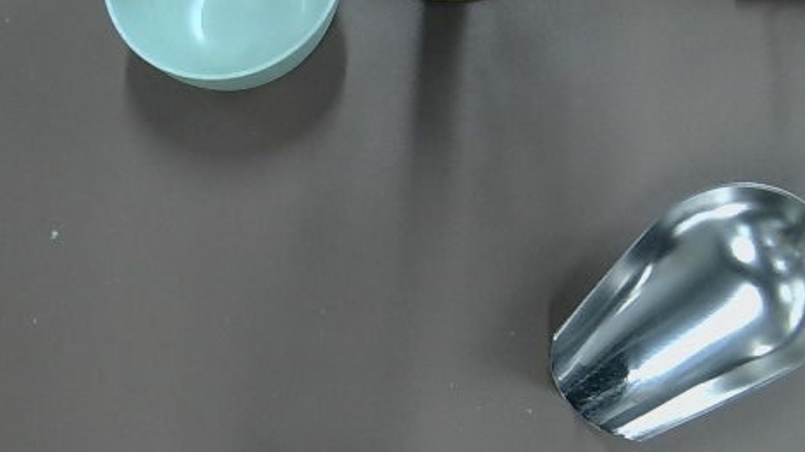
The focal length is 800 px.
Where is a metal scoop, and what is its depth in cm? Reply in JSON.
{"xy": [726, 296], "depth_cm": 40.3}
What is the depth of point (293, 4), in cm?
47.1
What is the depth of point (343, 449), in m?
0.439
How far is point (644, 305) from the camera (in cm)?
40.7
